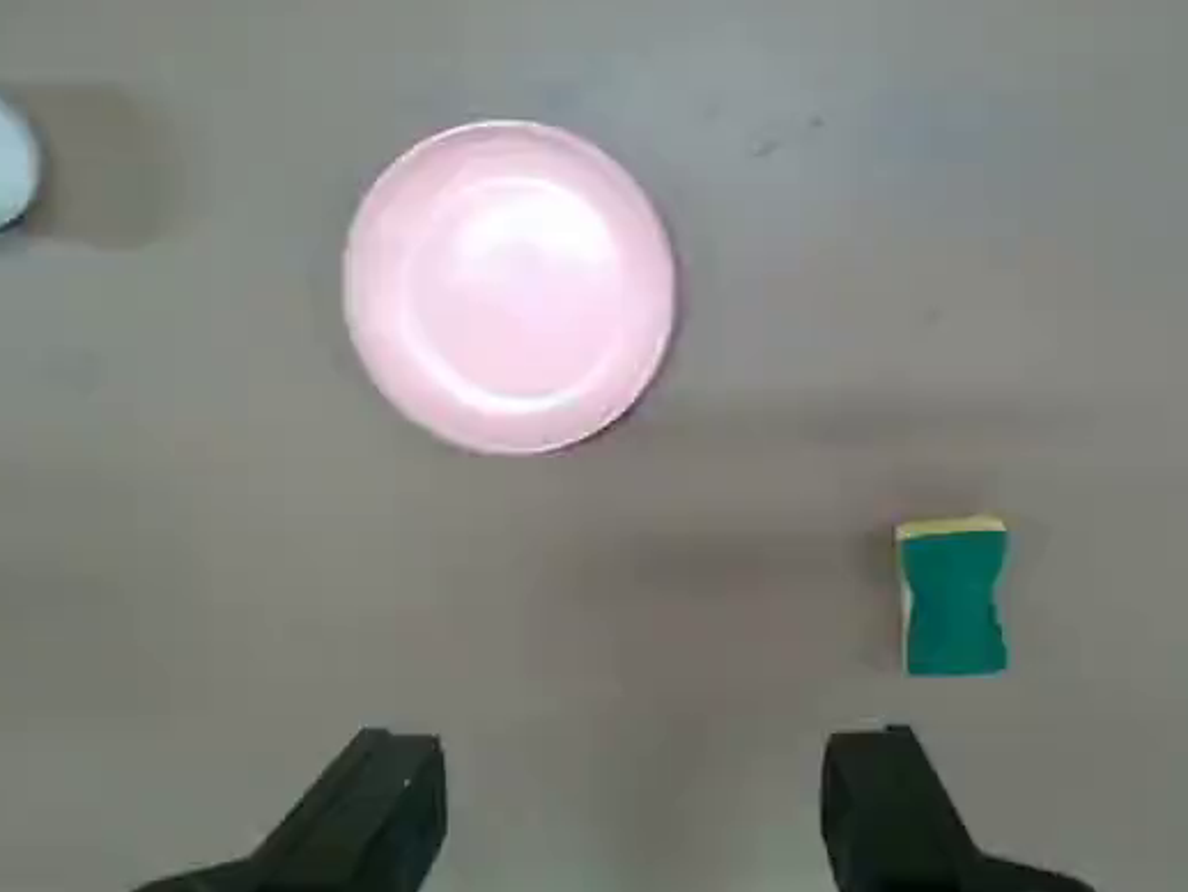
[request] How about the sponge, does it exceed 9.7 cm across? Reply YES or NO.
[reply] NO
[request] How about the pink plate, does it exceed 8 cm across? Reply YES or NO.
[reply] YES
[request] what's the real distance the sponge near (x=954, y=591) to the pink plate near (x=511, y=286)
[reply] Roughly 34.5 cm in a straight line.
[request] Check the length of the sponge.
[reply] Around 10.5 cm long.
